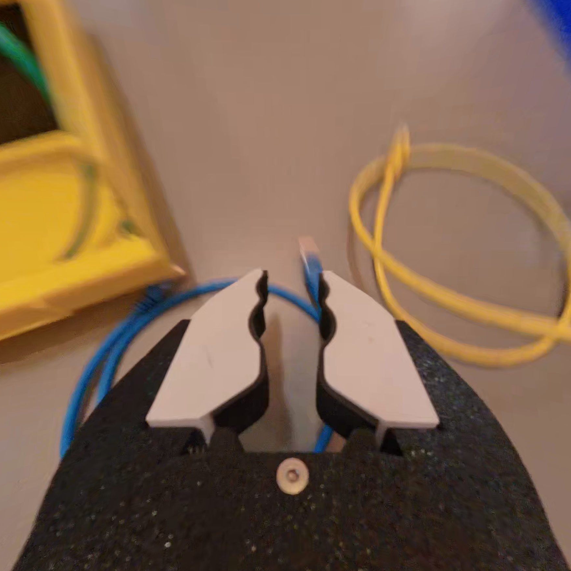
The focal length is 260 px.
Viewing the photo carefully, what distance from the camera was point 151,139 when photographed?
0.227m

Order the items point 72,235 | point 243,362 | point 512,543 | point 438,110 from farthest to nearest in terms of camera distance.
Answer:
point 438,110 > point 72,235 > point 243,362 > point 512,543

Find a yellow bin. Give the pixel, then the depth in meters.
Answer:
[31, 219], 0.197 meters

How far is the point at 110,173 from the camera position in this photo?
4.26 inches

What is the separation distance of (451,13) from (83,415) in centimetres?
50.1

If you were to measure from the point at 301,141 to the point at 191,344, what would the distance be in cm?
21.2

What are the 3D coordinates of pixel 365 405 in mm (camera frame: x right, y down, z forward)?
(20, 30, 64)

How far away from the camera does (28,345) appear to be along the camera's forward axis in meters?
0.171

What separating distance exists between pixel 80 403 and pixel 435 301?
0.799 feet

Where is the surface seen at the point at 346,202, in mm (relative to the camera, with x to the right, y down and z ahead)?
(50, -68, 216)

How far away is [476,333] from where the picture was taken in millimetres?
184

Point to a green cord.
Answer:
(14, 56)

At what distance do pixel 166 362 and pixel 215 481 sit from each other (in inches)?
1.56

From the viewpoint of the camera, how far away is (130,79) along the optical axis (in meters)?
0.246

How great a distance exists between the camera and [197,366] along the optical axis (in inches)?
2.98

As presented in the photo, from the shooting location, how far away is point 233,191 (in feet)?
0.705

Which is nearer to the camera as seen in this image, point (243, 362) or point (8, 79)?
point (243, 362)

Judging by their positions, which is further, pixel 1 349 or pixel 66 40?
pixel 1 349

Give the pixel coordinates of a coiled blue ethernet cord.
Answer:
[123,324]

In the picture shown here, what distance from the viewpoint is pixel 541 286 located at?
19.7cm
